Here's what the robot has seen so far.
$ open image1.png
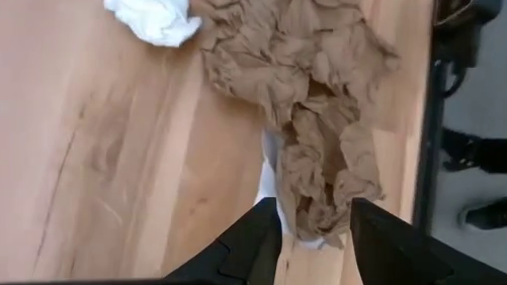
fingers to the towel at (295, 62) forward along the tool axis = 15.3 centimetres
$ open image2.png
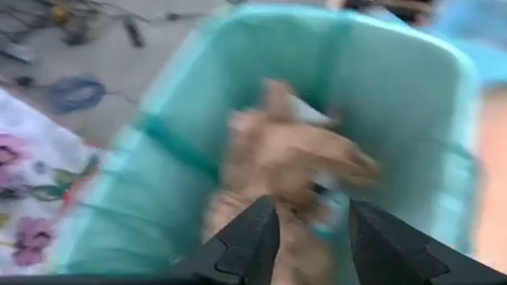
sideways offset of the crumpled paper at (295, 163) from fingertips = 0.5 centimetres left
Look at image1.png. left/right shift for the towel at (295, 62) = 0.5 centimetres left
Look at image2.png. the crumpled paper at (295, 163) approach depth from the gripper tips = 13.4 centimetres
